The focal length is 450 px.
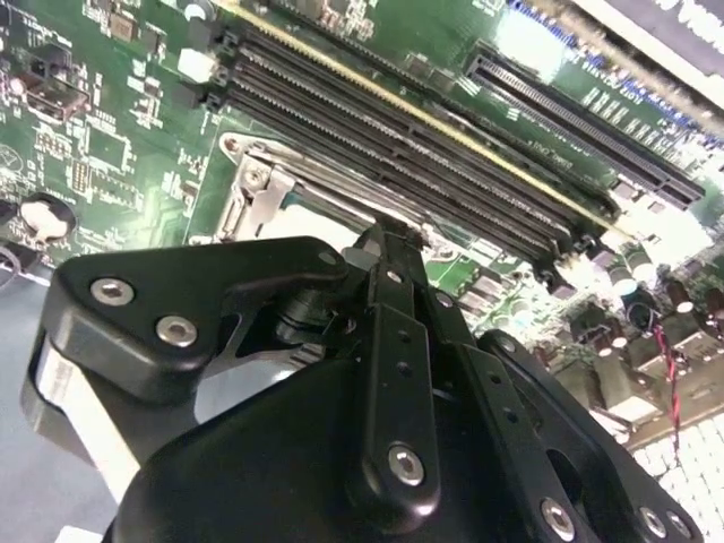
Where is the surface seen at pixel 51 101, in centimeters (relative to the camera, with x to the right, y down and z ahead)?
(-10.6, -5.8, 15.2)

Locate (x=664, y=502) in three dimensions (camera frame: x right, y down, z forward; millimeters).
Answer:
(57, 44, 83)

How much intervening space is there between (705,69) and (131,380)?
0.100 meters

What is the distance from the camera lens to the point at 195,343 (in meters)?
0.069

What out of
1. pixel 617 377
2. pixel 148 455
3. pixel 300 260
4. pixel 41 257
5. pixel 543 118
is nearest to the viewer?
pixel 148 455

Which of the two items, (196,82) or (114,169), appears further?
(114,169)

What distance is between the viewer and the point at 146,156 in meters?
0.176

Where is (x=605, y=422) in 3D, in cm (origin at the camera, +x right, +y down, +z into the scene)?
(11.0, 6.9, 19.9)

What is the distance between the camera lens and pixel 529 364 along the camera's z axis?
0.367 ft

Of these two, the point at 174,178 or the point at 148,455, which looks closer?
the point at 148,455

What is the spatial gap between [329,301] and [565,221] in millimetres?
102

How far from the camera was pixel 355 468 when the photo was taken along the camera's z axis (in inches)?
2.43

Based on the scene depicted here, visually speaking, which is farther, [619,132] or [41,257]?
[41,257]

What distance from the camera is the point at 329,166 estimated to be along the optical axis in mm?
166

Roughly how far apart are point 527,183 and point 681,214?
2.28 inches

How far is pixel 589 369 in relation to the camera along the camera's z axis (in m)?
0.214

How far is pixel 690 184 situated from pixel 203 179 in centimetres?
17.4

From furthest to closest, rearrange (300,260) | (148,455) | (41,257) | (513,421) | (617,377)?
1. (41,257)
2. (617,377)
3. (300,260)
4. (513,421)
5. (148,455)

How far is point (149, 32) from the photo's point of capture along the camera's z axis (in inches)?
5.66

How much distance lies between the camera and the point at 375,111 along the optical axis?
14.9 cm

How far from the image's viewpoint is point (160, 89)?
0.157m

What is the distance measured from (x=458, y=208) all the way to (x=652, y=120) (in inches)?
2.64

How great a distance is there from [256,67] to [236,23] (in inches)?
0.55
